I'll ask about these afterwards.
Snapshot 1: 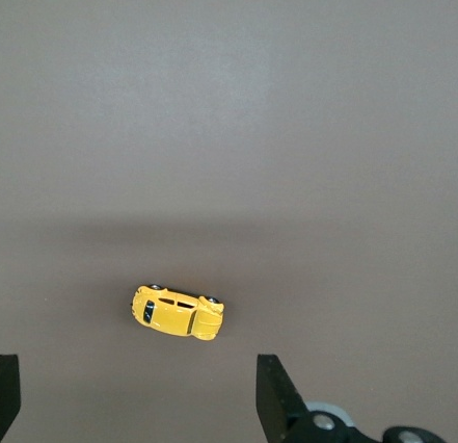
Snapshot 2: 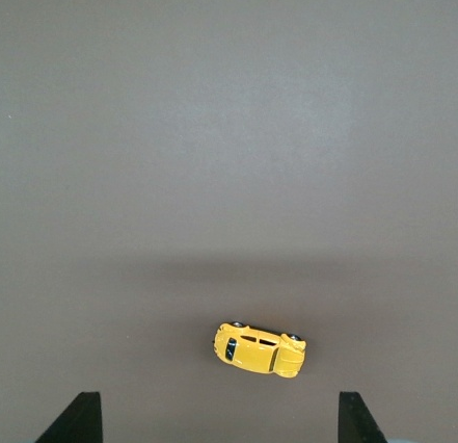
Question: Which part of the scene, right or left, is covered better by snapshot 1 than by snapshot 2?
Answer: Right

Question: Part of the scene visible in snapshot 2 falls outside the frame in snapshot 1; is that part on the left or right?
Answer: Left

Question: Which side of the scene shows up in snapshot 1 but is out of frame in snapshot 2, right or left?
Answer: Right

